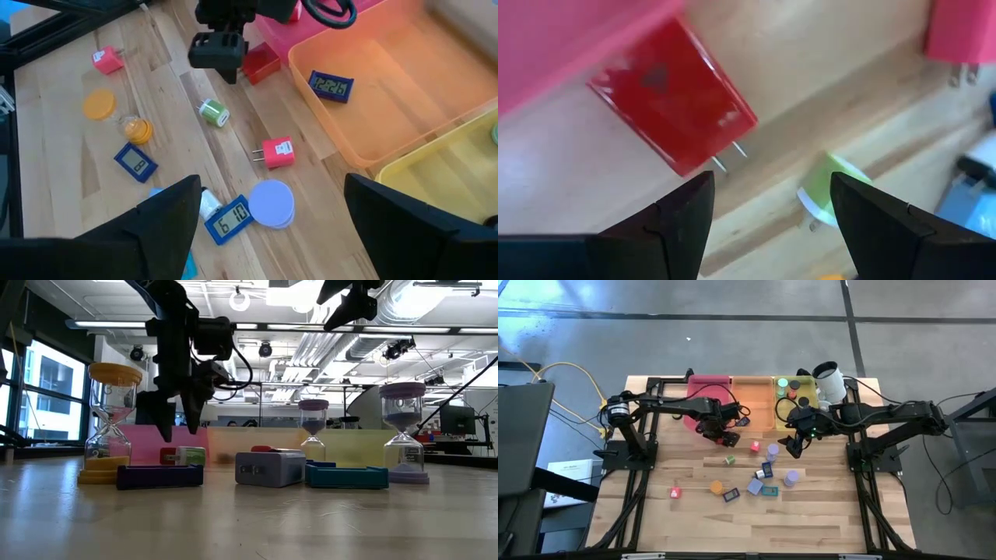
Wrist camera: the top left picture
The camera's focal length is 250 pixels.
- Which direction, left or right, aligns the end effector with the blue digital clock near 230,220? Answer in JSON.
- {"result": "left"}
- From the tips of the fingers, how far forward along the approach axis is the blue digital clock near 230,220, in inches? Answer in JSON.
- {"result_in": 6.8}
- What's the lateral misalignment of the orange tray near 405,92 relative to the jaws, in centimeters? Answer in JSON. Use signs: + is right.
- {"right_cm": 20.6}
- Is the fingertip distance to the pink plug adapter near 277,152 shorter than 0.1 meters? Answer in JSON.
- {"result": false}
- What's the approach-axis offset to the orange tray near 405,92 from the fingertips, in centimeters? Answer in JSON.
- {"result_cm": 26.4}
